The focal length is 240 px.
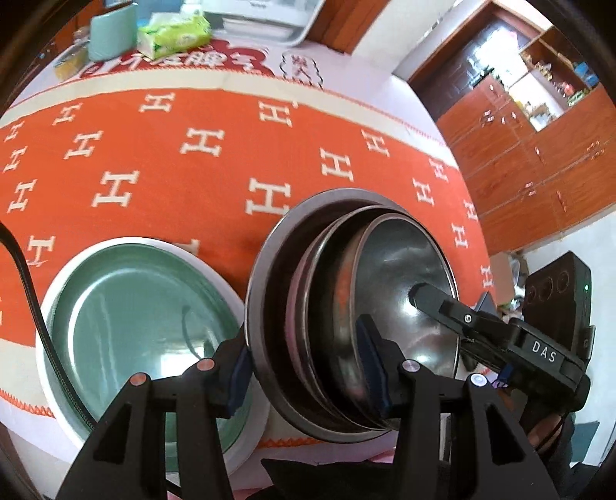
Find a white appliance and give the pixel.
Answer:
(266, 19)

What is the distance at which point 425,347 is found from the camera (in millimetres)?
146

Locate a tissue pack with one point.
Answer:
(173, 34)

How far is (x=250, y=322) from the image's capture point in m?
0.091

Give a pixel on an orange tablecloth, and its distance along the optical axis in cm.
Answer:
(192,162), 22.1 cm

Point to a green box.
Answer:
(112,30)

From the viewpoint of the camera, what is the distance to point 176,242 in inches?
7.61

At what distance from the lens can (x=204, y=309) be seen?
6.63 inches

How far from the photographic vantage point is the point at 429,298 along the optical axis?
0.139 metres

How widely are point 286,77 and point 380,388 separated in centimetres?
46.3

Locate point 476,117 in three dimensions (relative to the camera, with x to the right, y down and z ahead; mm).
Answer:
(1404, -1190, 1309)

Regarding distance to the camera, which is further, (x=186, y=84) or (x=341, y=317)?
(x=186, y=84)

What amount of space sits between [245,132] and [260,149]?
0.112ft

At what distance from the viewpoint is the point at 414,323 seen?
0.492 feet

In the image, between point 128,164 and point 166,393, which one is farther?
point 128,164

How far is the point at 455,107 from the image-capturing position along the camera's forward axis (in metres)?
1.485

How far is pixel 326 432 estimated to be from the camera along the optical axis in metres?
0.100

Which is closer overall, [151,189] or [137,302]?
[137,302]

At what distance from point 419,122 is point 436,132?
7.7cm

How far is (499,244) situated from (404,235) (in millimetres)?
1757

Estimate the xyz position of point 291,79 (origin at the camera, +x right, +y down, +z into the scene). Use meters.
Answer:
(-0.027, -0.326, 0.335)
